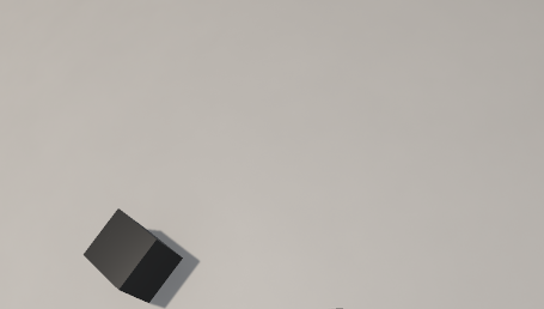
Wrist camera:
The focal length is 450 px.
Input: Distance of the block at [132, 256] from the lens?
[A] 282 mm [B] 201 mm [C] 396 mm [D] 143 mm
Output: [B]
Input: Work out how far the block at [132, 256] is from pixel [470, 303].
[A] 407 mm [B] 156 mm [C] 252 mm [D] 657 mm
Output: [B]
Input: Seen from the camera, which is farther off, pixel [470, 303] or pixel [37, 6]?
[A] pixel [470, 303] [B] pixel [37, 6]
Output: [B]
